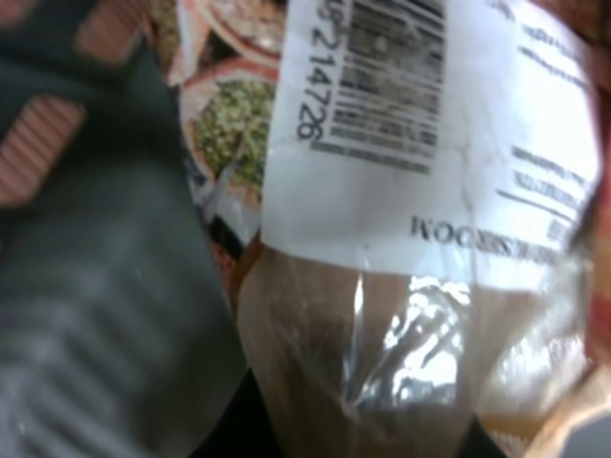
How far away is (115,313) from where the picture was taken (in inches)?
4.59

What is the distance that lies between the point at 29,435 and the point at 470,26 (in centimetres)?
15.1

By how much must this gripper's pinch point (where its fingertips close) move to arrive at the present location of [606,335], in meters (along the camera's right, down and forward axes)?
(0.040, -0.017, -0.034)

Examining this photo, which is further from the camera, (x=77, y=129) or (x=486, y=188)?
(x=77, y=129)

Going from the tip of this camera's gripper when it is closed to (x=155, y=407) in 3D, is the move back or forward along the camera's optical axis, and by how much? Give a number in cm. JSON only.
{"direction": "forward", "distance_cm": 3.1}

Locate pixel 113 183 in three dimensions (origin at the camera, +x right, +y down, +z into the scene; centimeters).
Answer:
(-4.5, -1.1, 10.2)

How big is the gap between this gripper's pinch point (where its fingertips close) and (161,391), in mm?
59

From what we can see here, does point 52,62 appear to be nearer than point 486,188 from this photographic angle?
No

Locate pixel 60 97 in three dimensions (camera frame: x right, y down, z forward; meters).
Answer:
(-0.043, -0.023, 0.077)

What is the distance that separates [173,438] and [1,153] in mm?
93

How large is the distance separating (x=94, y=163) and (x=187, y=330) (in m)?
0.051

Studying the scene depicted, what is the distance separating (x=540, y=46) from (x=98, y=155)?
0.289 feet

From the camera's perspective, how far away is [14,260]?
0.102 meters

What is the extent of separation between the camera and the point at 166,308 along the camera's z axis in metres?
0.117

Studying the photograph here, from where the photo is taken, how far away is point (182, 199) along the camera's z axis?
10.8 cm

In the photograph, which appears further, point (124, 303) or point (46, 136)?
point (124, 303)

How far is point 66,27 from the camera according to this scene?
0.067 metres

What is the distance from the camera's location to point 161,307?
4.60 inches

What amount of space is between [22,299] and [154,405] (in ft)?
0.151

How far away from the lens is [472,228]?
0.046 metres

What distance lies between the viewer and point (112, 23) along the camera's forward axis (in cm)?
7.3

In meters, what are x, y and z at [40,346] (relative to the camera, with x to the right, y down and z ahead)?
(-0.072, 0.032, 0.119)

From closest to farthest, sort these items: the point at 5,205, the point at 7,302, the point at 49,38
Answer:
1. the point at 49,38
2. the point at 5,205
3. the point at 7,302

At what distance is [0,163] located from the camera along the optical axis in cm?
7.8

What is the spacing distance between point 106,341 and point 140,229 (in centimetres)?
3.6

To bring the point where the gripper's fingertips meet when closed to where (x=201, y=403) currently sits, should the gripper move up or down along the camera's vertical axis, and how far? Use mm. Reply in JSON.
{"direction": "down", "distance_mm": 18}

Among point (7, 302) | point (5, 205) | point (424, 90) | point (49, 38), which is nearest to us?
point (424, 90)
